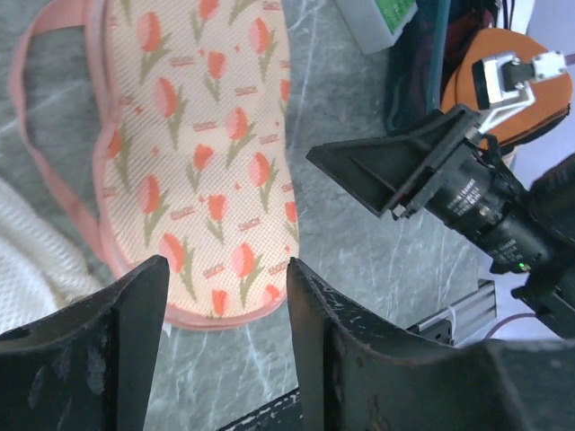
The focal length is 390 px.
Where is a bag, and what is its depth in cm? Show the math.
Position in the image: (189, 65)
Opposite edges: (40, 169), (285, 157)
Size in the image = √((285 - 40)² + (169 - 157)²) = 245 px
Physical size ≈ 20.2 cm
Distance = focal length · physical size / size in the image = 390 · 20.2 / 245 = 32.2 cm
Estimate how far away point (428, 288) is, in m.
0.58
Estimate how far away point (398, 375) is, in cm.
4.6
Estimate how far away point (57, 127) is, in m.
0.28
